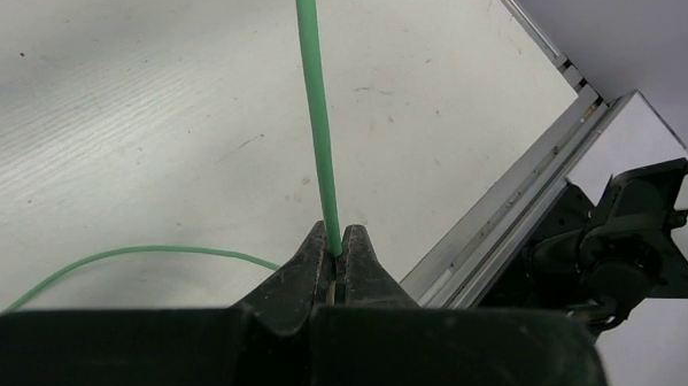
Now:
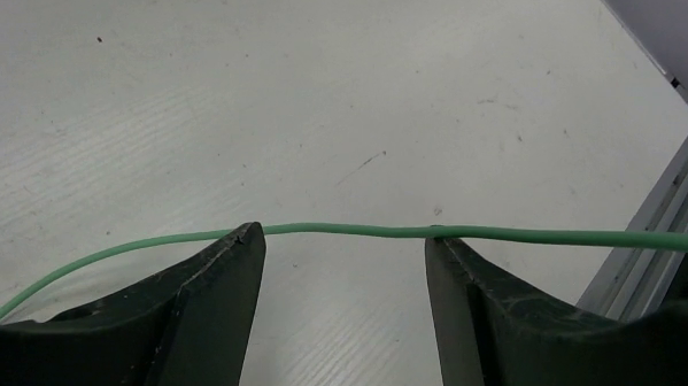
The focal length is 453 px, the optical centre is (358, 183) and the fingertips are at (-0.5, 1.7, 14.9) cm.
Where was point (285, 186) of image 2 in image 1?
[174, 164]
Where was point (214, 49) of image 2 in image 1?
[118, 58]
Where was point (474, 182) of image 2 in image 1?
[343, 156]
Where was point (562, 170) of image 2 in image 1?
[429, 145]
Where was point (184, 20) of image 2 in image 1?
[93, 34]
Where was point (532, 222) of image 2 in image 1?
[394, 188]
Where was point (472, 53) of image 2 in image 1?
[354, 47]
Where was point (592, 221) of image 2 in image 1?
[453, 186]
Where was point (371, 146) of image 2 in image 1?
[250, 130]
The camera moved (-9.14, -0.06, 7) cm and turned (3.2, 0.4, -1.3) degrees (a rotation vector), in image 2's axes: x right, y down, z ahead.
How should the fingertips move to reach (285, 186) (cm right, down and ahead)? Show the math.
Match in image 1: (174, 164)
Lens distortion: small
Without the rotation = (174, 164) rotated by (-3.2, -0.4, 1.3) degrees = (171, 185)
Disparity in x = 171 - 285 = -114 px
Pixels from centre = 171 - 358 = -187 px
Depth = (focal length * move right - pixels from centre * move ahead) / disparity = (453 * (-9.14) - (-187) * 7) / (-114) = (-4140.42 - (-1309)) / (-114) = -2831.42 / (-114) = 24.8 cm
Right of the camera = (x - centre x) * depth / focal length = (285 - 358) * 24.8 / 453 = -4.0 cm
Down from the camera = (y - centre y) * depth / focal length = (186 - 183) * 24.8 / 453 = 0.2 cm
Offset = (right, down, depth) - fingertips = (-4.0, 0.2, 24.8) - (-0.5, 1.7, 14.9) = (-3.5, -1.5, 9.9) cm
Between the fingers? no
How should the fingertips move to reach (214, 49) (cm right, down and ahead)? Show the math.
Match in image 1: (118, 58)
Lens distortion: small
Without the rotation = (118, 58) rotated by (-3.2, -0.4, 1.3) degrees = (120, 79)
Disparity in x = 120 - 214 = -94 px
Pixels from centre = 120 - 358 = -238 px
Depth = (focal length * move right - pixels from centre * move ahead) / disparity = (453 * (-9.14) - (-238) * 7) / (-94) = (-4140.42 - (-1666)) / (-94) = -2474.42 / (-94) = 26.3 cm
Right of the camera = (x - centre x) * depth / focal length = (214 - 358) * 26.3 / 453 = -8.4 cm
Down from the camera = (y - centre y) * depth / focal length = (49 - 183) * 26.3 / 453 = -7.8 cm
Offset = (right, down, depth) - fingertips = (-8.4, -7.8, 26.3) - (-0.5, 1.7, 14.9) = (-7.9, -9.5, 11.4) cm
Between the fingers? no
